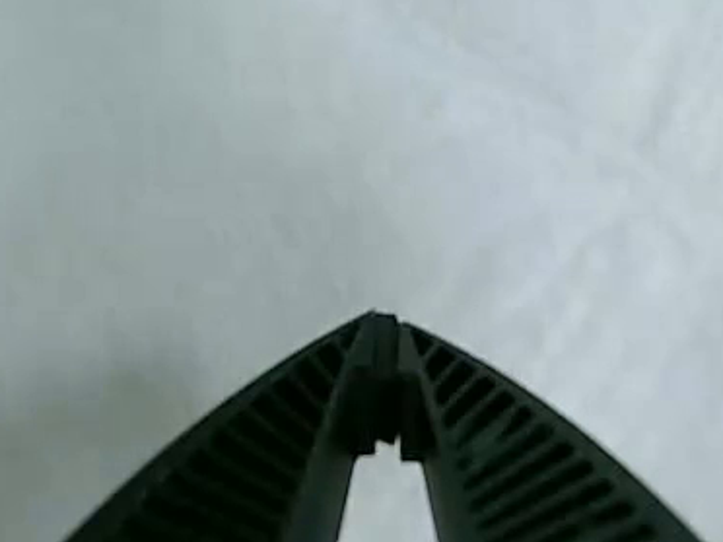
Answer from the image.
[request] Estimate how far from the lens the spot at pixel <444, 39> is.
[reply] Maybe 178 mm.
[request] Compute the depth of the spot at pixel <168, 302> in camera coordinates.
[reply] Depth: 165 mm.
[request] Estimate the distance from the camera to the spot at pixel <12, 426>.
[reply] Approximately 160 mm.
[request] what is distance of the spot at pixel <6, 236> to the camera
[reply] It's about 168 mm away.
